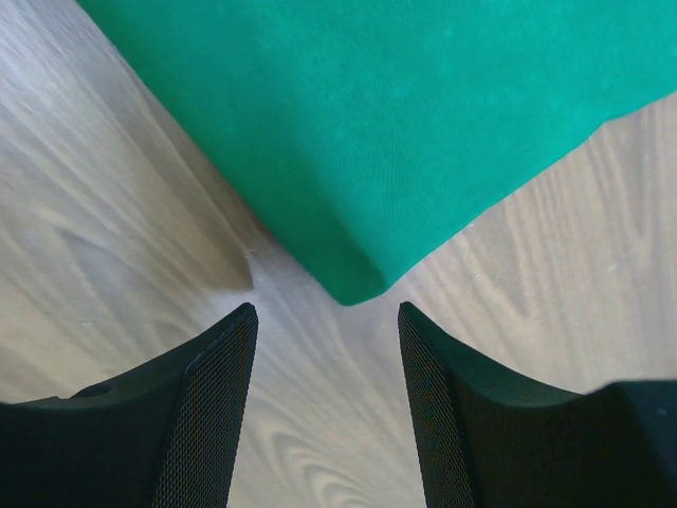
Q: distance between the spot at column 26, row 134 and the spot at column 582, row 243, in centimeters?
It comes to 22.9 cm.
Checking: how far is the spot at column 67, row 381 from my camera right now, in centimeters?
15.6 cm or so.
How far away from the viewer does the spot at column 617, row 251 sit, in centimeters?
That's 21.5 cm.
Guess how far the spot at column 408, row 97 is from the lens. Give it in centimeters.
About 13.8 cm.
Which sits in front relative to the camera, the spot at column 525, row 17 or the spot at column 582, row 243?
The spot at column 525, row 17 is the nearer one.
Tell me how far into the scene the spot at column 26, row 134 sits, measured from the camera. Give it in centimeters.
About 12.0 cm.
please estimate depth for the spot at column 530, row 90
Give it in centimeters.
14.8 cm from the camera.
